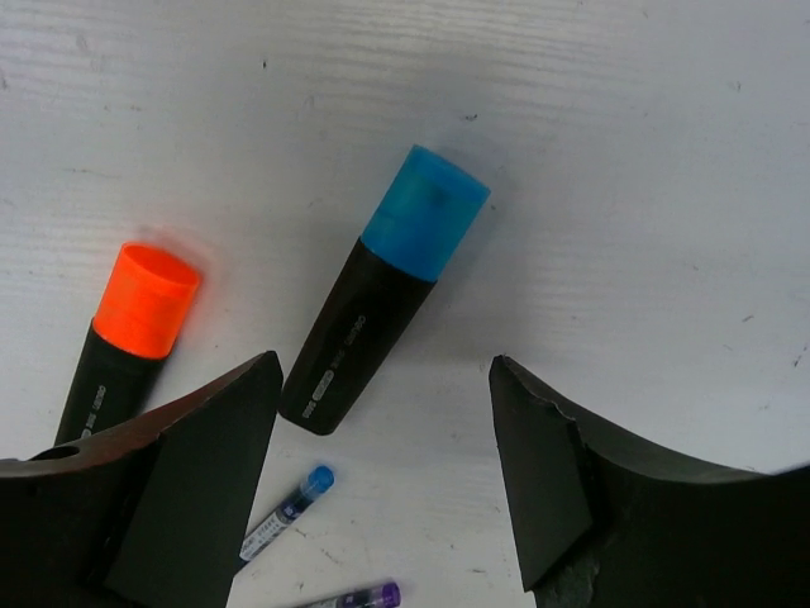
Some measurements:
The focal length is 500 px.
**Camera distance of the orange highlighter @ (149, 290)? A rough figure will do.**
16 cm

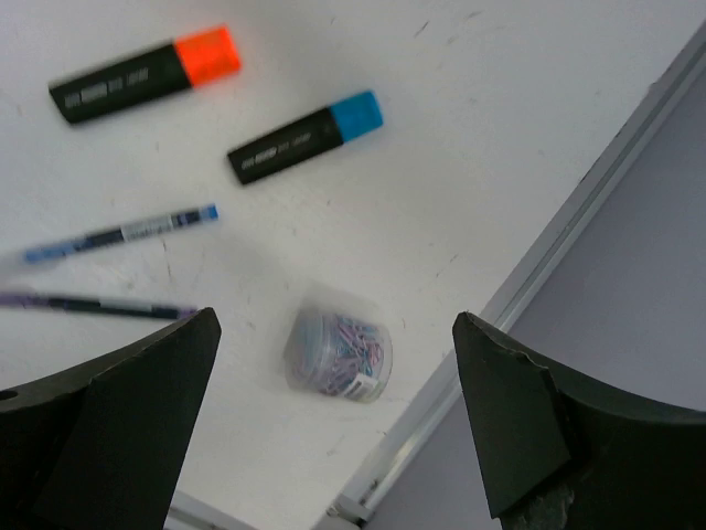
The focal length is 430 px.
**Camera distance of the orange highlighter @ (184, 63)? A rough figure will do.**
24 cm

